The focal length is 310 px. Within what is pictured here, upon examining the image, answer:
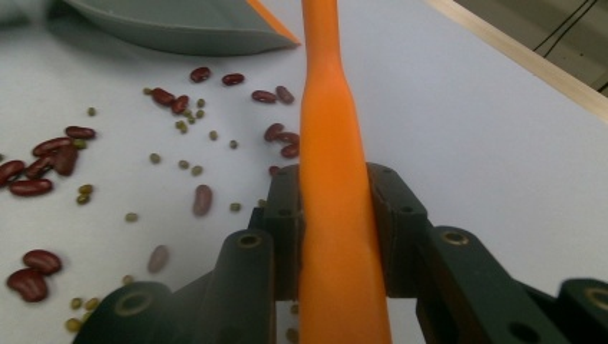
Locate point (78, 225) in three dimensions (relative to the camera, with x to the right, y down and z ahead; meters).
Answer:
(-0.100, 0.024, 0.137)

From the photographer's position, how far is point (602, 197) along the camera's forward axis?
21.2 cm

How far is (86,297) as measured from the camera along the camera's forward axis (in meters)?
0.12

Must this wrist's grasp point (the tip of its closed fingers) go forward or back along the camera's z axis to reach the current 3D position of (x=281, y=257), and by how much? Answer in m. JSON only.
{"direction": "back", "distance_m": 0.037}

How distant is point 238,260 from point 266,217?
0.048 ft

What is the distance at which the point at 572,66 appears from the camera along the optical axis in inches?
42.45

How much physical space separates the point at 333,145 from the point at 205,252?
8.6 centimetres

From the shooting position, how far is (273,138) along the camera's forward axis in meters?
0.18

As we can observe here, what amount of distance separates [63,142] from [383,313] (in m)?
0.17

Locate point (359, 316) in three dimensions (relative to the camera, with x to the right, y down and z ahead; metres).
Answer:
(0.012, 0.032, 0.069)

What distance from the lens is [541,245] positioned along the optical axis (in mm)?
178

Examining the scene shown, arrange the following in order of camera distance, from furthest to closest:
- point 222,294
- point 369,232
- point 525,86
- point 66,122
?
point 525,86 > point 66,122 > point 369,232 > point 222,294

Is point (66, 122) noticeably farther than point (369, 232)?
Yes

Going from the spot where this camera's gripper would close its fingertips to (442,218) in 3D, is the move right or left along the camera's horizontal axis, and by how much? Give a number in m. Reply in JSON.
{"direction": "right", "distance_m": 0.070}

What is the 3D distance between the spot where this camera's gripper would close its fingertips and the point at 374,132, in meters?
0.11

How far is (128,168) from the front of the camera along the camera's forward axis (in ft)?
0.52

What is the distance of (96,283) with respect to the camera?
0.12m

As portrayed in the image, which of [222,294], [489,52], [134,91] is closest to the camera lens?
[222,294]

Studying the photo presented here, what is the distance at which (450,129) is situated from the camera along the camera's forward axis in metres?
0.22

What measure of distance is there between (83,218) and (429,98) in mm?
235

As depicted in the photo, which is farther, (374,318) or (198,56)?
(198,56)

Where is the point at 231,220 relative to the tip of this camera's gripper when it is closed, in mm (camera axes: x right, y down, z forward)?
(-44, 17, 40)

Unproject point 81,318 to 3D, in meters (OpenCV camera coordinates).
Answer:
(-0.085, 0.056, 0.118)

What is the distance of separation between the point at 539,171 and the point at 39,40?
0.34 metres

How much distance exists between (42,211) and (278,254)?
0.13 meters

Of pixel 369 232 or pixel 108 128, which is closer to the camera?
pixel 369 232

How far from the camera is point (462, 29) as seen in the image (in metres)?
0.32
